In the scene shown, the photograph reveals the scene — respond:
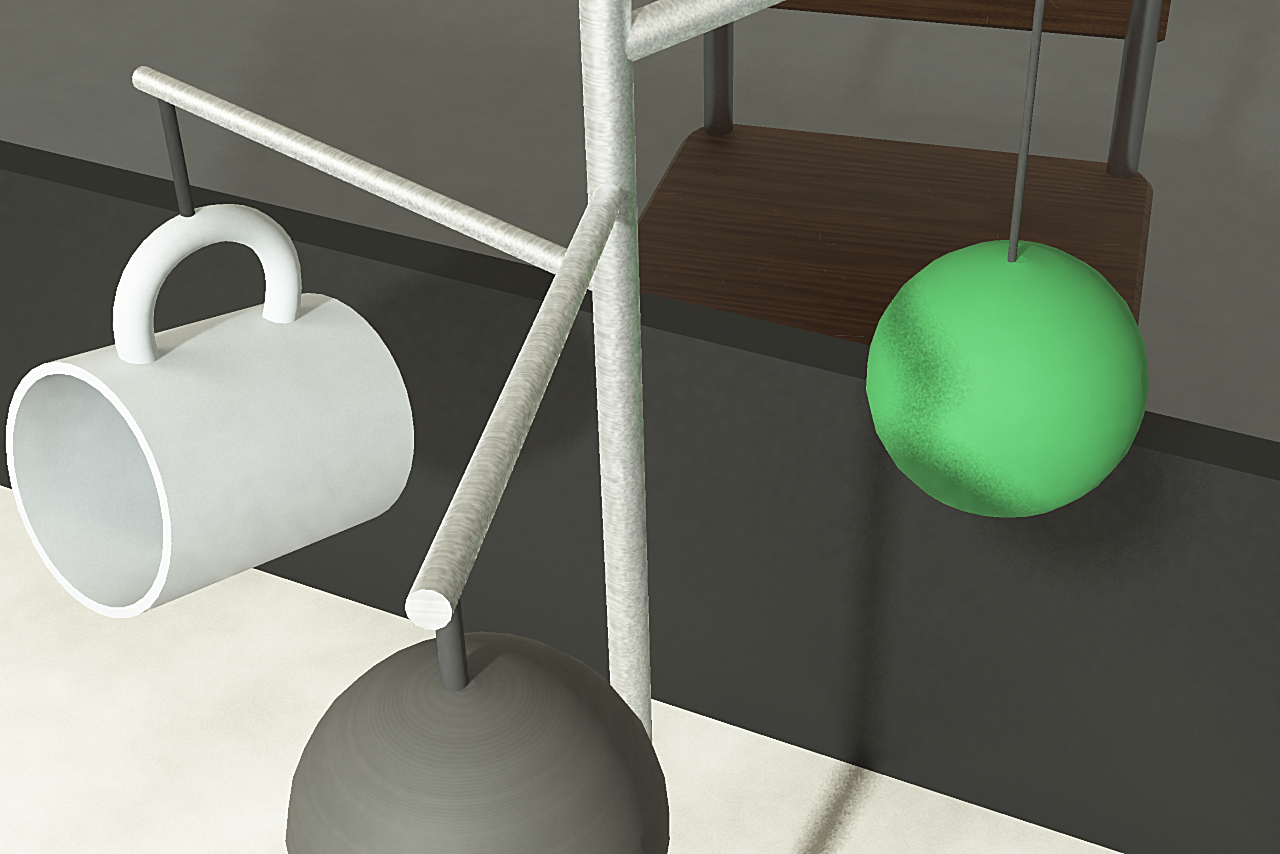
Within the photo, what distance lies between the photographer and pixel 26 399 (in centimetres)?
48.4

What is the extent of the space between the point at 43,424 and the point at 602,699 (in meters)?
0.29

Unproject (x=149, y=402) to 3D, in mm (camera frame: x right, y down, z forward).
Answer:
(-124, -6, 458)

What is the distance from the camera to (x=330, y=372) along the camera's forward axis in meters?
0.50

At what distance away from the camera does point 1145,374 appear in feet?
1.39

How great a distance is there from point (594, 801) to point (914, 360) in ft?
0.65

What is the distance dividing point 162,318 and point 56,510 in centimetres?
25.1

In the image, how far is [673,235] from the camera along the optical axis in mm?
1588

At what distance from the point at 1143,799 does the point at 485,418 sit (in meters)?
0.28

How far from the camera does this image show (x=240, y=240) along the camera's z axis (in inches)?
18.97

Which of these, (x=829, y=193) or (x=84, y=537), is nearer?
(x=84, y=537)

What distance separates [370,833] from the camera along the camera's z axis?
9.47 inches

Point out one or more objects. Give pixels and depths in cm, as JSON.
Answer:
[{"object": "ball", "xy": [1007, 379], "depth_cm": 40.6}]

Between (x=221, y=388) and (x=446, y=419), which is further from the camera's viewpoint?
(x=446, y=419)

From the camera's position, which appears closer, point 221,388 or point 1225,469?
point 221,388

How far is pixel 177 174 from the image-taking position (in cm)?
46.0

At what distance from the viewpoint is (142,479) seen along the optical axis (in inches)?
20.66

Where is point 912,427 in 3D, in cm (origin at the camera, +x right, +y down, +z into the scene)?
(6.3, 0.0, 42.1)
